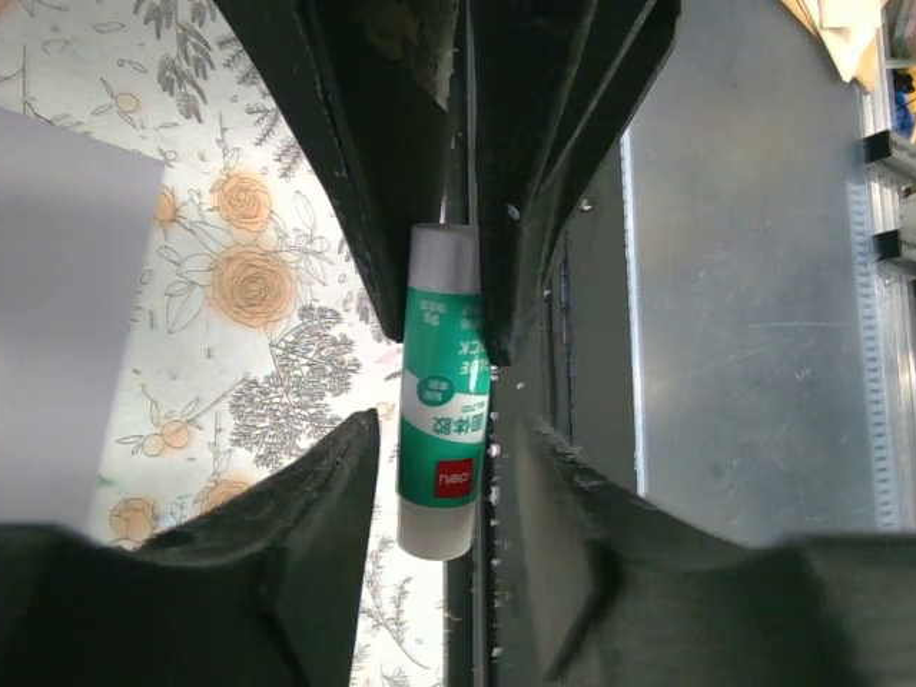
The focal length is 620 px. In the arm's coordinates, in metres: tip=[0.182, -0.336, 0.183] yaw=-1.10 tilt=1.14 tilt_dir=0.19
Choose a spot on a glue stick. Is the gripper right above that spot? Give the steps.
Glue stick: pixel (444, 385)
Where the gripper would land: (444, 427)
Offset right in the picture ≈ -0.012 m
Offset up in the picture ≈ 0.007 m
Picture right, in the arm's axes = (cos(yaw), sin(yaw)) = (cos(-1.10), sin(-1.10)) = (0.454, -0.891)
Picture up, in the arm's axes = (-sin(yaw), cos(yaw)) = (0.891, 0.454)
Move = offset right · picture right + offset up · picture up = -0.012 · (0.454, -0.891) + 0.007 · (0.891, 0.454) = (0.001, 0.014) m
Target = tip + move = (0.182, -0.336) + (0.001, 0.014) = (0.183, -0.322) m
Length of the move = √(0.001² + 0.014²) = 0.014 m
Lined up (within 0.02 m)? 0.014 < 0.02, so yes
